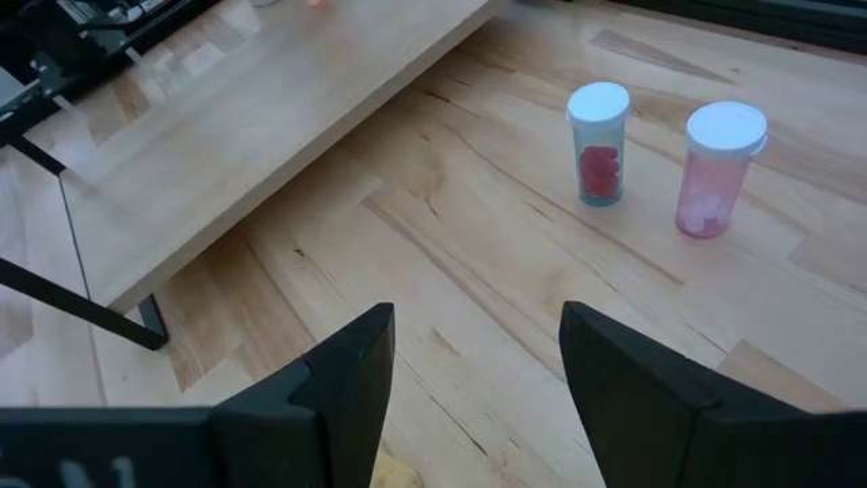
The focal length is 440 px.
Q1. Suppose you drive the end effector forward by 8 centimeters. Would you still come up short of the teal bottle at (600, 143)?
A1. Yep.

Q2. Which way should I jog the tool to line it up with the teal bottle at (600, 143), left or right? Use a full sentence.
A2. With the gripper as reference, the teal bottle at (600, 143) sits to the right.

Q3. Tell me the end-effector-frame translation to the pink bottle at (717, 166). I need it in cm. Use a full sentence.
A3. Using the gripper's own axes, the move from the fingertips to the pink bottle at (717, 166) is 9.9 centimeters right, 2.4 centimeters up and 7.7 centimeters forward.

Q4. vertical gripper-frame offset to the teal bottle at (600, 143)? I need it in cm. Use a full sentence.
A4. According to the wrist camera, the teal bottle at (600, 143) sits relative to the claw's center line at 2.8 centimeters up.

